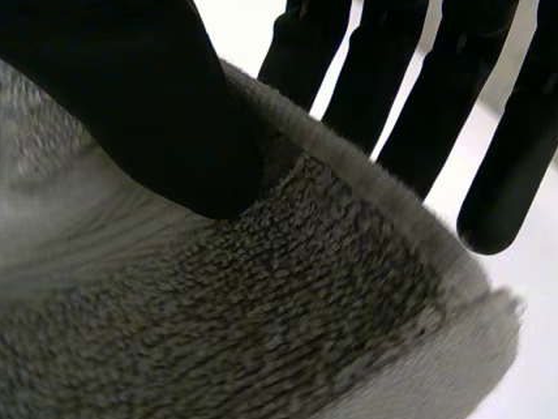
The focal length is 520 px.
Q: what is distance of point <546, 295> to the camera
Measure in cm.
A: Along the camera's viewing axis, point <546, 295> is 27.4 cm out.
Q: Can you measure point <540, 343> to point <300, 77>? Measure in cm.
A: Point <300, 77> lies at a distance from point <540, 343> of about 17.8 cm.
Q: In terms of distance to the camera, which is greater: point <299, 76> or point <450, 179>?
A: Of point <299, 76> and point <450, 179>, the more distant from the viewpoint is point <450, 179>.
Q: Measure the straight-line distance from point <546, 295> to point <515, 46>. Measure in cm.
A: Point <546, 295> and point <515, 46> are 33.8 cm apart.
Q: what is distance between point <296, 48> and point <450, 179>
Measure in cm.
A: The 3D distance between point <296, 48> and point <450, 179> comes to 22.9 cm.
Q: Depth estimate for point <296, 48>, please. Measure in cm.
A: The distance between the lens and point <296, 48> is 14.4 cm.
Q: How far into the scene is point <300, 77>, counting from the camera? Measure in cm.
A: Point <300, 77> sits 14.6 cm from the camera.
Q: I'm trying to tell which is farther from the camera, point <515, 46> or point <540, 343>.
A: Between point <515, 46> and point <540, 343>, the greater distance from the camera belongs to point <515, 46>.
